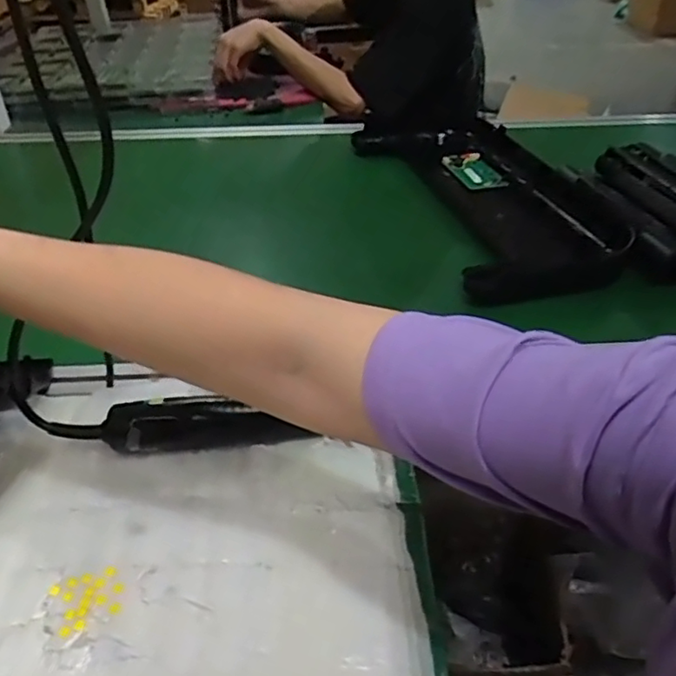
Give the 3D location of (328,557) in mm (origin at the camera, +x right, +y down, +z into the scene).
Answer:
(-7, 145, 414)

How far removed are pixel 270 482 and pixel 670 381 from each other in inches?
11.77

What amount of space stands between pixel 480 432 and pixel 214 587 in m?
0.222

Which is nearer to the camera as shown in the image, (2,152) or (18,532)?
(18,532)

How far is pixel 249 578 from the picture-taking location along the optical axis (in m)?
0.404

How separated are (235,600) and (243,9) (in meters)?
1.442

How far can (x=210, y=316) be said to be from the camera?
0.334 meters

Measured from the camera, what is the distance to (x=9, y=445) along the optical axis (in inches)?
19.45

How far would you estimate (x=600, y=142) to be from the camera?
104.6cm

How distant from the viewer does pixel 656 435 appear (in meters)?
0.225

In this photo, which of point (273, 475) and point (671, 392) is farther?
point (273, 475)

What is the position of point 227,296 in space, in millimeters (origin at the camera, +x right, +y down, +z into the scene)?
(-59, -22, 332)

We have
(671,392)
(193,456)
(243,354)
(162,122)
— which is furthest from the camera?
(162,122)

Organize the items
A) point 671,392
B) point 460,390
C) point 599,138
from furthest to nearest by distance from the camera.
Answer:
point 599,138 > point 460,390 > point 671,392

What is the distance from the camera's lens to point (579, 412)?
0.251 m

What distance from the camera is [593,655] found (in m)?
1.063

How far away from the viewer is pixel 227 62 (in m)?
1.210

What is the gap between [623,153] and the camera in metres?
0.802

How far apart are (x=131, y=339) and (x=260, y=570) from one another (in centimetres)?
17.4

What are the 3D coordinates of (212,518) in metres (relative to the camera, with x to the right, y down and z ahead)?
(-0.088, 0.126, 0.437)

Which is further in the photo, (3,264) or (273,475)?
(273,475)

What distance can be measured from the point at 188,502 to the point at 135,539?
0.141 ft

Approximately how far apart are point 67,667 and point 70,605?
0.129ft
